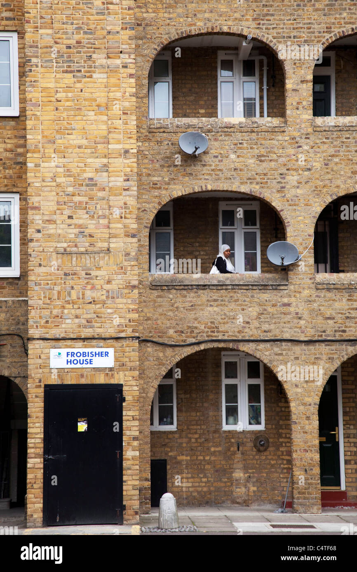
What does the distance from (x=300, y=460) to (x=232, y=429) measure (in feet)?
6.26

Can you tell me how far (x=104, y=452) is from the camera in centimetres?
1181

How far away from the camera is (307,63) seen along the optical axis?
14031 mm

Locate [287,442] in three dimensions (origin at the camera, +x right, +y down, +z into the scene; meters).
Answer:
(2.44, 3.52, 14.72)

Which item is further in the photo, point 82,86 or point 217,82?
point 217,82

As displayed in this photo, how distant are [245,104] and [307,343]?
574 centimetres

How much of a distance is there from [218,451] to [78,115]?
7849mm

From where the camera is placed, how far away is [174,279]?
45.0 ft

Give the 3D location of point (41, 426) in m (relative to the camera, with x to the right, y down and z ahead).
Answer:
(-2.46, 2.54, 11.80)

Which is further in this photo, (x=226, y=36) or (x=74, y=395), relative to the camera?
(x=226, y=36)

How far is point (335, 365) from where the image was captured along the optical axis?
1366 centimetres

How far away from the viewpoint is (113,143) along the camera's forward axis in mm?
12359

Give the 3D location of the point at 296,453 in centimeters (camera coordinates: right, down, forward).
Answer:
(244, 346, 1349)

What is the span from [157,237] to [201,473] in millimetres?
5408

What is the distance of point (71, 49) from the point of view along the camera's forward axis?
40.6 feet

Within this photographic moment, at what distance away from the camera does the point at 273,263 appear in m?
14.3

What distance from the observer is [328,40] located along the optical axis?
14039 mm

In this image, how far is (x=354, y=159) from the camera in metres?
14.0

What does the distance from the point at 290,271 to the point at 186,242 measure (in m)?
2.56

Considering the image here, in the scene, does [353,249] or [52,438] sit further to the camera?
[353,249]

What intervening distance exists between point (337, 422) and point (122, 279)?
21.1 feet
